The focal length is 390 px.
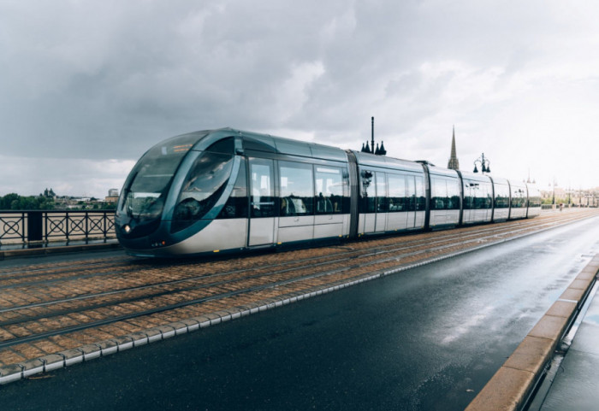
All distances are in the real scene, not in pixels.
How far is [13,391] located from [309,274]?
574cm

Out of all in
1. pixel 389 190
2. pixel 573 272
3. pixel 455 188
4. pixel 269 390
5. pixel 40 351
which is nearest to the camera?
pixel 269 390

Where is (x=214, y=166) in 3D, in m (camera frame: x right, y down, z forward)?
(-2.11, -0.98, 9.78)

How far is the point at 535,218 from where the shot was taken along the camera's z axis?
121ft

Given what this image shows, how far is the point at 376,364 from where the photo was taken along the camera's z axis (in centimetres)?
397

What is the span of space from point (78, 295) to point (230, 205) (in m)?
4.26

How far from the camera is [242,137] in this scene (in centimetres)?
1055

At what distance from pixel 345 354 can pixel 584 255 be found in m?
11.8

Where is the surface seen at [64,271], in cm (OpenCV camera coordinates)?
(-522, 146, 877)

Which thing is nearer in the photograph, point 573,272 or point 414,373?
point 414,373

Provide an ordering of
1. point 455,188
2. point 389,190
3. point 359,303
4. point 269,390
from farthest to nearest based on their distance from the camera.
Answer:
1. point 455,188
2. point 389,190
3. point 359,303
4. point 269,390

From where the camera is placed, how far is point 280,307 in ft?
19.6

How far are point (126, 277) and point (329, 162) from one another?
754cm

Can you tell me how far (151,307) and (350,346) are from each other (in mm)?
3100

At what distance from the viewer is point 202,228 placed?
9523 millimetres

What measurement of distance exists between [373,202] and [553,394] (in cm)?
1210

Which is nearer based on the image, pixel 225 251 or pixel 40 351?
pixel 40 351

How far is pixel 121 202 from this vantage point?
9867 mm

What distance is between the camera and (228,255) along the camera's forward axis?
1180cm

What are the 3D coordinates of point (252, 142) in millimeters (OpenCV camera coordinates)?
(-1274, -1730, 10781)

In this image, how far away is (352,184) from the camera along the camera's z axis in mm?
14406

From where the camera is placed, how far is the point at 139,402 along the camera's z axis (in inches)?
124

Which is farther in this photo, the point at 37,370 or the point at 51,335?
the point at 51,335
